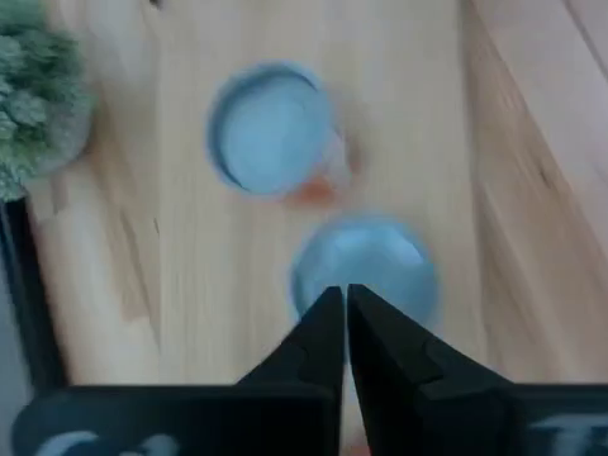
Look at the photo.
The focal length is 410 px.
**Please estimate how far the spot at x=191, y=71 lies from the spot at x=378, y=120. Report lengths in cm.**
13.1

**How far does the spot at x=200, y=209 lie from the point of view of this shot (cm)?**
26.2

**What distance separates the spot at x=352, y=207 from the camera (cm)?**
23.3

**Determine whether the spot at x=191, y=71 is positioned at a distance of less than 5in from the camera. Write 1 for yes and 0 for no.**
0

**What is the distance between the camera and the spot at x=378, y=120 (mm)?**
233

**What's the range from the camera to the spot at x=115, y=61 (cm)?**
35.2

